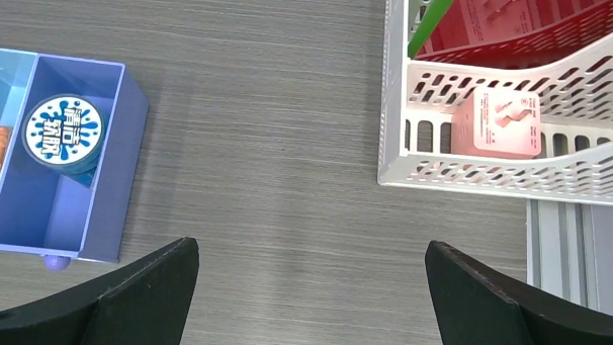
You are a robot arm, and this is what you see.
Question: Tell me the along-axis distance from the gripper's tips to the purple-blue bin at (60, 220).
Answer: Roughly 0.143 metres

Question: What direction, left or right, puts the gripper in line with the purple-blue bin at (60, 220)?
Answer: Left

